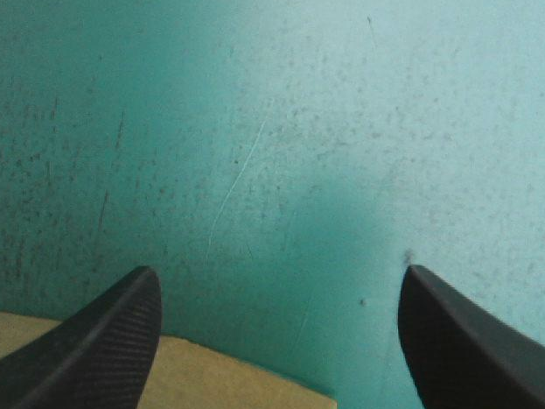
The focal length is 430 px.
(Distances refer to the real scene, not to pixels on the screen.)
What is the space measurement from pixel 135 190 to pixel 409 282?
20.8 centimetres

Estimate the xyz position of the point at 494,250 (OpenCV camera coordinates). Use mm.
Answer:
(127, 26, 251)

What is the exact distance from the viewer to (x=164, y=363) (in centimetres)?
27.2

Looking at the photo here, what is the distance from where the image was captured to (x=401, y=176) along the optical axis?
0.256m

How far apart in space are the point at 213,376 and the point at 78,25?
0.778 ft

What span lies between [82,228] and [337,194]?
165mm

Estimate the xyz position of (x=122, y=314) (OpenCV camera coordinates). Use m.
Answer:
(-0.033, 0.024, 0.096)

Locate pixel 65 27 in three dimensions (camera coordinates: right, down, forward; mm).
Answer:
(-134, -115, 277)

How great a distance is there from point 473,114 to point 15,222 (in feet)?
0.969

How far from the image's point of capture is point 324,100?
10.19 inches

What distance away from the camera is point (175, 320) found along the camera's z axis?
0.279 m

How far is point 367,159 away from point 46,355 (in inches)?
8.30

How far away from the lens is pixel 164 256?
278mm

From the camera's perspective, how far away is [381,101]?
25.4 centimetres

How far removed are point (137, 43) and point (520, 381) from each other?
27.1 centimetres

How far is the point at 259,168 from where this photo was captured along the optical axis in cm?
26.7

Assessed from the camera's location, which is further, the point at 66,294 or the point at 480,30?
the point at 66,294

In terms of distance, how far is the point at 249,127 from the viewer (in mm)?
266

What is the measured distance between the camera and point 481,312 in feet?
0.310
